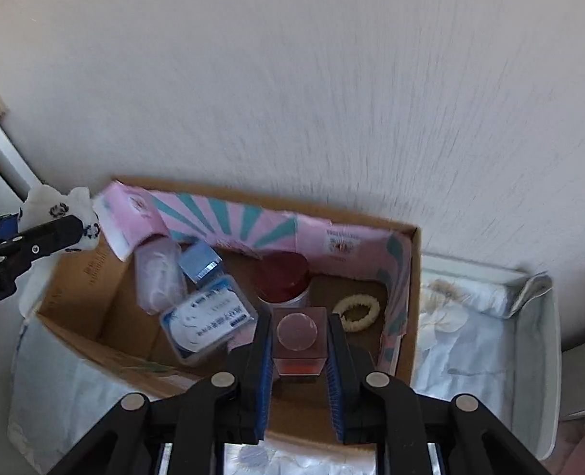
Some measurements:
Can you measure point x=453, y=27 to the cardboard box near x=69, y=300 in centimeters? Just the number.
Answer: 37.4
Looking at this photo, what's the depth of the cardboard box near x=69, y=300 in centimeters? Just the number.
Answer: 23.1
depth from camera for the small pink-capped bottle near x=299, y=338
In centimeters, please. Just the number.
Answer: 10.6
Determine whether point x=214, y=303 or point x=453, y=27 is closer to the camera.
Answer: point x=453, y=27
